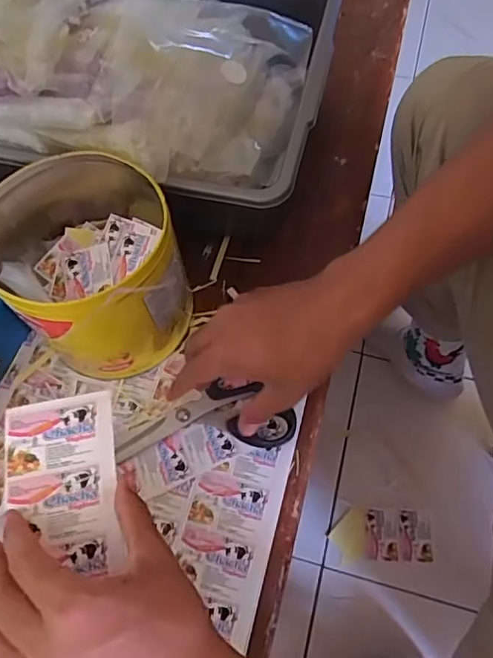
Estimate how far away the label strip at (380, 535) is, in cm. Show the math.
Edges: (328, 535), (431, 537)
Real span ≈ 14.1 cm
Apparent span = √((431 - 328)² + (537 - 535)²) = 103 px
Focal length ≈ 520 px
Depth = focal length × real span / apparent span = 520 × 14.1 / 103 = 71.2 cm
